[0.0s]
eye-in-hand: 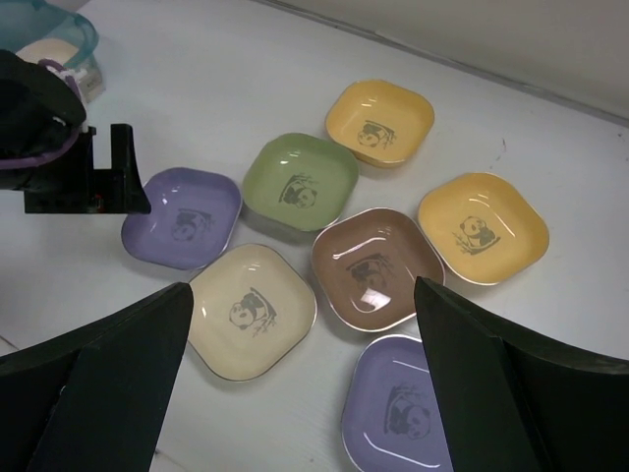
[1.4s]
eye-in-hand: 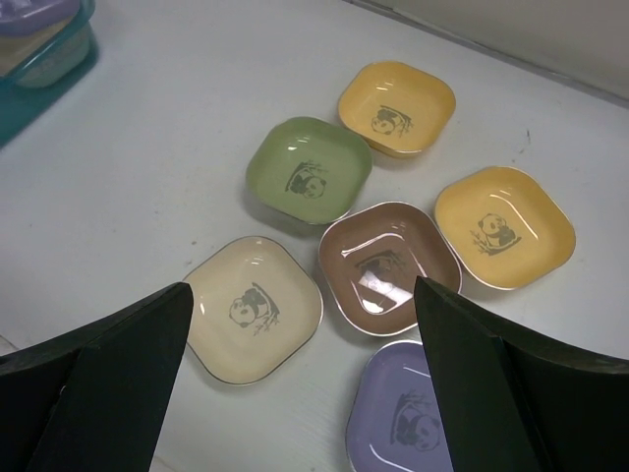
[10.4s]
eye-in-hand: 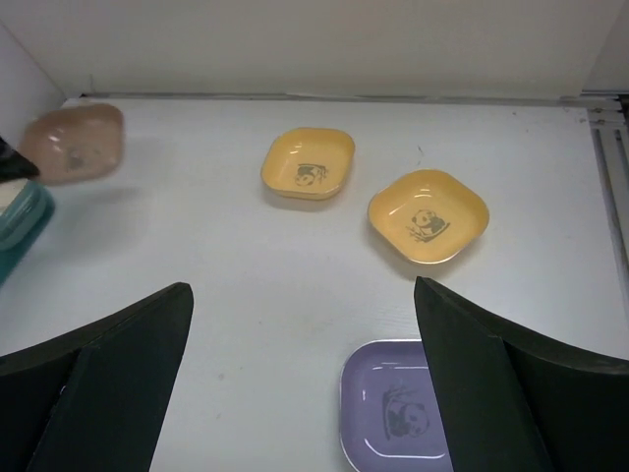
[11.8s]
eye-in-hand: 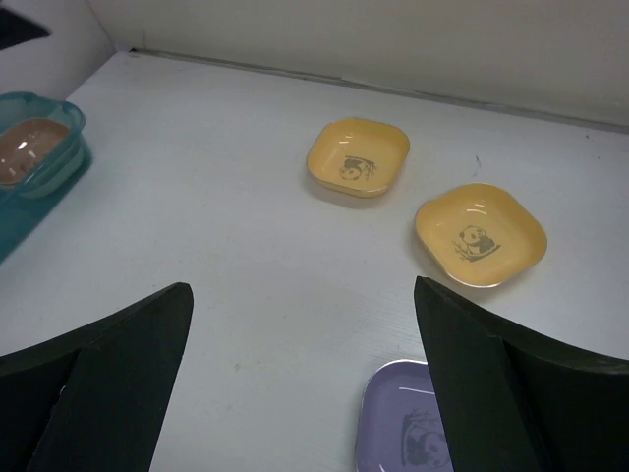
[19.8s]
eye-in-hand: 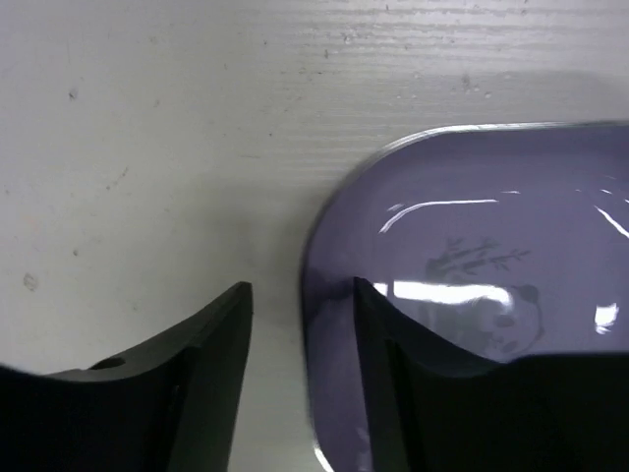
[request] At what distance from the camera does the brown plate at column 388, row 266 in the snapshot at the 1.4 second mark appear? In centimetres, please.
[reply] 45.9
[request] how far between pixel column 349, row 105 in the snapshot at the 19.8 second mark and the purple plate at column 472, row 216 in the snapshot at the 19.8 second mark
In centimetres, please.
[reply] 6.0
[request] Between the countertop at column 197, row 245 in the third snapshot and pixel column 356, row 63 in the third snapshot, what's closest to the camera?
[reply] countertop at column 197, row 245 in the third snapshot
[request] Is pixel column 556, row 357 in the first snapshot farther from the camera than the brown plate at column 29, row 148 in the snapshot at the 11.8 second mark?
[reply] no
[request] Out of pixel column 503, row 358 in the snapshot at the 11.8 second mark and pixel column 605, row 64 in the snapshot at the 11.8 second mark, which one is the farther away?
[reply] pixel column 605, row 64 in the snapshot at the 11.8 second mark
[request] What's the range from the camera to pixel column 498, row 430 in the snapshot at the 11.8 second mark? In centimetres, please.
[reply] 8.1
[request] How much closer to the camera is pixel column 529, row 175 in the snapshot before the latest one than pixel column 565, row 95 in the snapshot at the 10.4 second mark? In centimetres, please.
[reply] 9.3
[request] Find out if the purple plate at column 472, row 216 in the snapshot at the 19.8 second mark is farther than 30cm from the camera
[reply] no
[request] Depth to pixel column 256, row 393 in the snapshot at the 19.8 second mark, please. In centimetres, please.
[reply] 17.5
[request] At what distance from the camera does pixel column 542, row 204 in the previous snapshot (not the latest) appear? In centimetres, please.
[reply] 54.1
